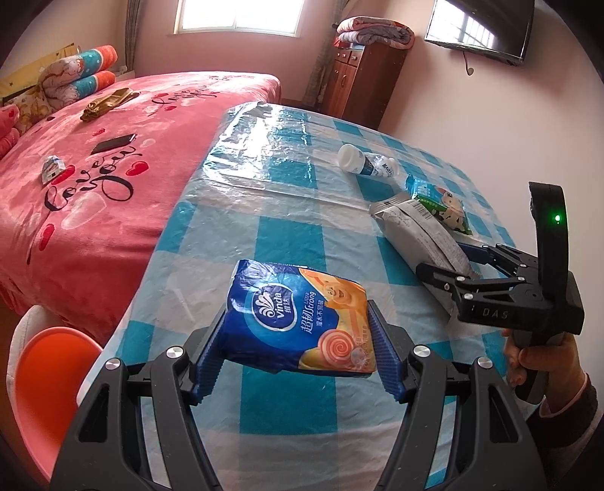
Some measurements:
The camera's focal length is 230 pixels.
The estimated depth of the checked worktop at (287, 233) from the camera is 19.4cm.
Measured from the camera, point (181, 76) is 109.6cm away.
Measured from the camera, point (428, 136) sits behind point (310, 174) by 72.1cm.
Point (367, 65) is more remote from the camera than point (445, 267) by 98.3cm.
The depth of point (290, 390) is 11.5cm.
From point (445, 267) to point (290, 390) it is 16.8cm.
